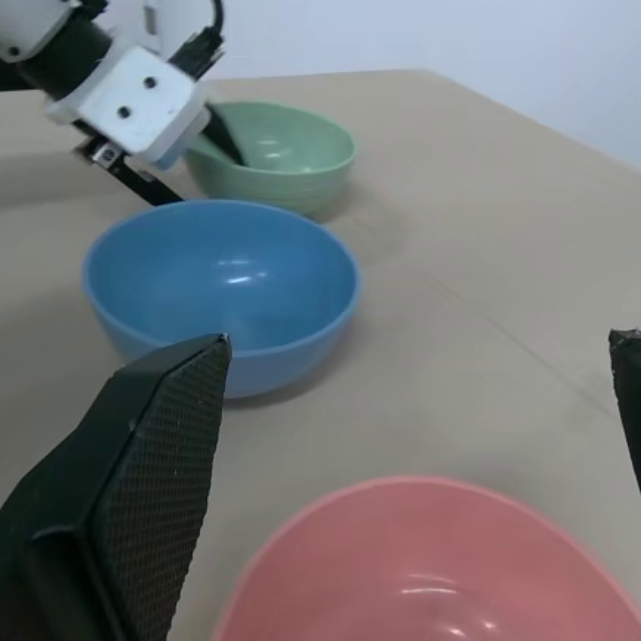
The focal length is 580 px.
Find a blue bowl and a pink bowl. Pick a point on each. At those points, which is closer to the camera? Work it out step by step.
Blue bowl: at (219, 288), depth: about 33.3 cm
Pink bowl: at (418, 566), depth: about 22.0 cm
Compare the depths: 22.0 < 33.3
Answer: pink bowl
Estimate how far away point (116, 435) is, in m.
0.065
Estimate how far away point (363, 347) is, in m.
0.339
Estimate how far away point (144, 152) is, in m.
0.309
